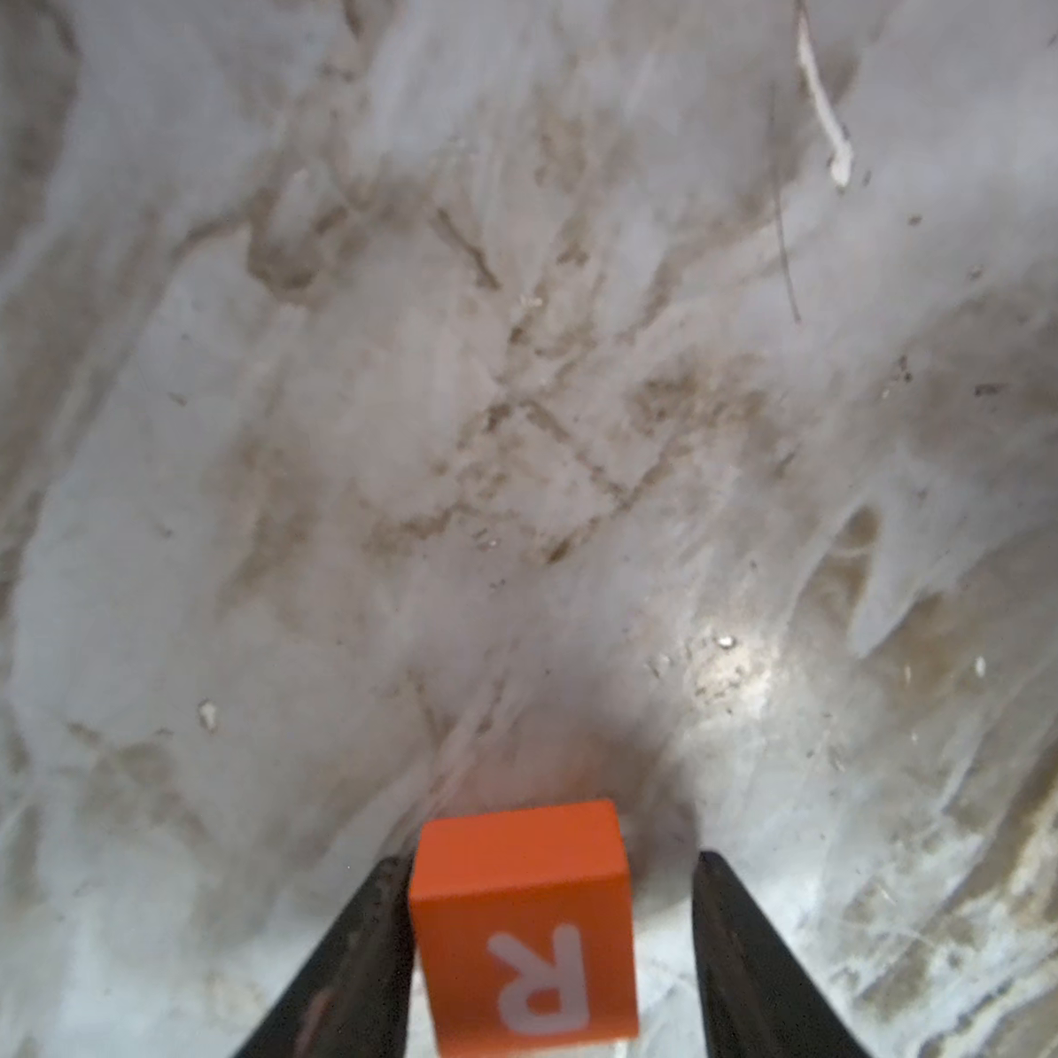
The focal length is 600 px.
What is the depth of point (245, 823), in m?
0.091
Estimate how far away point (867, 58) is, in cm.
7.1
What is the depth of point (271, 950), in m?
0.097
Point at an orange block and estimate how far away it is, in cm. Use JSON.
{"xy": [519, 878], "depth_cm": 8.0}
